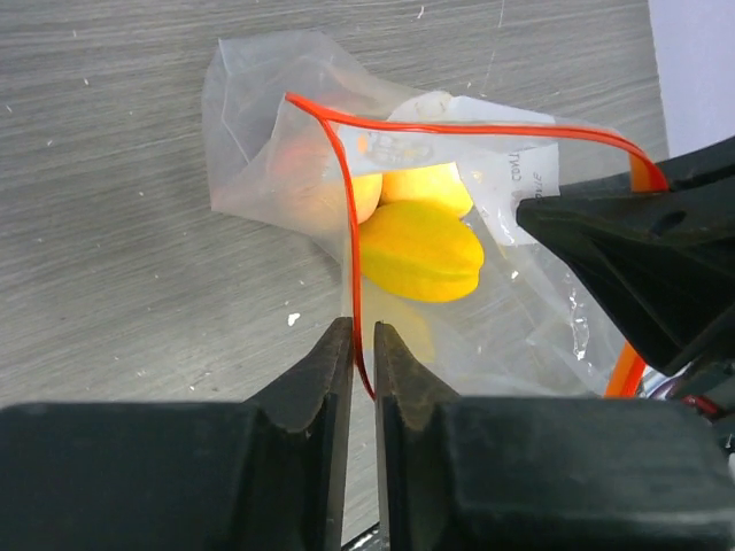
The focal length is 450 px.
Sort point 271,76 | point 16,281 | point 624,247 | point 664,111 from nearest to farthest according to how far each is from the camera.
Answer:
point 624,247, point 16,281, point 271,76, point 664,111

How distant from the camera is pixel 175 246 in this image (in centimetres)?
29.4

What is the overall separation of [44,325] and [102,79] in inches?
5.96

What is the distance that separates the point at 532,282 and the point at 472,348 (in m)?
0.097

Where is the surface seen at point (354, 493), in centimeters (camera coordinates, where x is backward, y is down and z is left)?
(-36.8, 17.7, 1.2)

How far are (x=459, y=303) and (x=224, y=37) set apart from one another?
11.04 inches

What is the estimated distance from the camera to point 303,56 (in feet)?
1.076

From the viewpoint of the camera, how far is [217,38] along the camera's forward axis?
300 millimetres

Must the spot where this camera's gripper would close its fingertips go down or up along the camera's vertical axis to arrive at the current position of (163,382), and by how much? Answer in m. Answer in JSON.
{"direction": "down", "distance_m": 0.052}

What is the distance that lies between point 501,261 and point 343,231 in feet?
0.567

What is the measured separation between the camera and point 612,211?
13.3cm

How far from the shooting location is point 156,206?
0.288 metres

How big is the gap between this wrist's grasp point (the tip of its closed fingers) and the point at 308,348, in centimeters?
20.1

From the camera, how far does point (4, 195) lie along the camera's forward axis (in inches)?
9.87

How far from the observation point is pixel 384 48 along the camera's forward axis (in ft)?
1.178

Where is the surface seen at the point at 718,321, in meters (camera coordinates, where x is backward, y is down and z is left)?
(-0.109, 0.011, -0.086)

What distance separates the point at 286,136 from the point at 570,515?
1.038 ft

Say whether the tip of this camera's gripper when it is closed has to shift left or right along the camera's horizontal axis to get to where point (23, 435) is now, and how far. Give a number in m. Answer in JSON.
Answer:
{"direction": "left", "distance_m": 0.024}

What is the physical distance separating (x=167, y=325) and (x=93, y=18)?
19.1 cm

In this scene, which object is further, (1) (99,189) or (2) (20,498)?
(1) (99,189)

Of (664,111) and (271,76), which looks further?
(664,111)

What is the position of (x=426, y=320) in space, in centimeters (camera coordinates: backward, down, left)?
(-39.2, 3.7, -5.0)

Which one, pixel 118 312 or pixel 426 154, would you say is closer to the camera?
pixel 426 154

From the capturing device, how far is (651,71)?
20.82 inches

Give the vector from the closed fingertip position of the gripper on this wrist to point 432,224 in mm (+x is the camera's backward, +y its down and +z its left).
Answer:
(-157, -53, -46)

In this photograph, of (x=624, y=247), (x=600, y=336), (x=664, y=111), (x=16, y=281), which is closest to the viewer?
(x=624, y=247)

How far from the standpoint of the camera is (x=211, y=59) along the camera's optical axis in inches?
11.77
